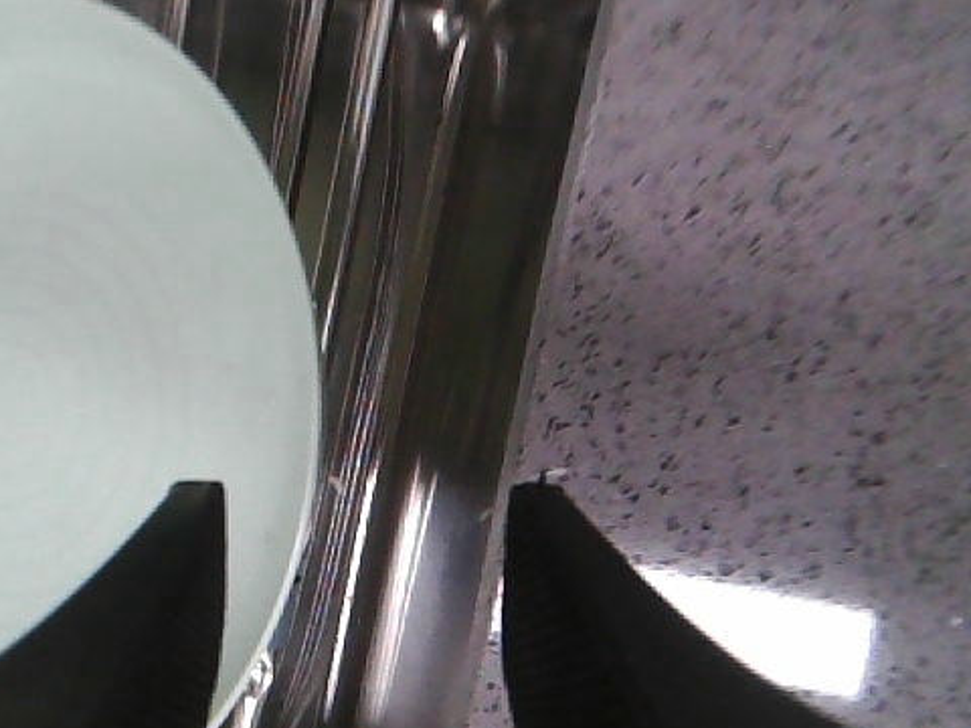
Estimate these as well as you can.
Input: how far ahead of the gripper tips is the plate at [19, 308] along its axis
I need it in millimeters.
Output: 120 mm.
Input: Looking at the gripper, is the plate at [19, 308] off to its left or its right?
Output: Left.
